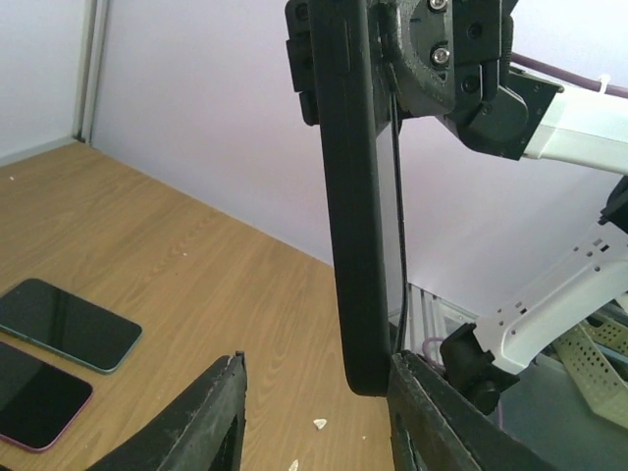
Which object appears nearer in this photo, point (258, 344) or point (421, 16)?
point (421, 16)

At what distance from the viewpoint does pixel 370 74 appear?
0.087m

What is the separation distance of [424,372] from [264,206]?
731 millimetres

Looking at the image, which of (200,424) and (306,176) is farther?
(306,176)

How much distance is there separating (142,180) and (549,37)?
719 millimetres

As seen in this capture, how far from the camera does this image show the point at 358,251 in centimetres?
9.3

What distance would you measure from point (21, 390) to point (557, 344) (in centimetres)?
95.4

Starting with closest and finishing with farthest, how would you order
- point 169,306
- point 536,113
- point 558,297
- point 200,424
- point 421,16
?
point 200,424 < point 421,16 < point 536,113 < point 558,297 < point 169,306

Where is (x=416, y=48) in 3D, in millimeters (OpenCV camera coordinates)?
(44, -80, 161)

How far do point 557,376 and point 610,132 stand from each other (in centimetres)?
64.9

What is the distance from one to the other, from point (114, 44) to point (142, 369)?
593mm

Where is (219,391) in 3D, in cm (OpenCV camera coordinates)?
(-1.9, 3.0, 7.7)

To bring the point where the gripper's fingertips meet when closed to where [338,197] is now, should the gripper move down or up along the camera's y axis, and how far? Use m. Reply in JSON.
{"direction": "up", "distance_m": 0.044}

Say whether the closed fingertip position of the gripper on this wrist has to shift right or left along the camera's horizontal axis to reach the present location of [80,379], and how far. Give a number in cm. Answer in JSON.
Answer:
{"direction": "left", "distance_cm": 23.2}

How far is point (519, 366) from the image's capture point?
17.53 inches

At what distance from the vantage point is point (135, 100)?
0.736 m

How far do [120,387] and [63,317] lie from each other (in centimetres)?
10.4

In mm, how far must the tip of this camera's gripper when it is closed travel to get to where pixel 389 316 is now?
24

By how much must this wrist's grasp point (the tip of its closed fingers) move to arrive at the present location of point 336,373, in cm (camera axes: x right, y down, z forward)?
(3.2, 15.4, 44.5)

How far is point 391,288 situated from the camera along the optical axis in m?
0.102

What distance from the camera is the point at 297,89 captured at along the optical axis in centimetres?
21.1

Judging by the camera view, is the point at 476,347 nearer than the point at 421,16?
No

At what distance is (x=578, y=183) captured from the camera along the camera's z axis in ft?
2.195

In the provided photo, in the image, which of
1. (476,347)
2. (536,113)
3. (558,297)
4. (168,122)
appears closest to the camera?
(536,113)

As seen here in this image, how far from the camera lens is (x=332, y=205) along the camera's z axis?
9.3 centimetres

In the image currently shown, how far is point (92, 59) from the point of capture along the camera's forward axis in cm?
69.5

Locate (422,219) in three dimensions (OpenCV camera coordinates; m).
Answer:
(0.214, -0.040, 0.752)
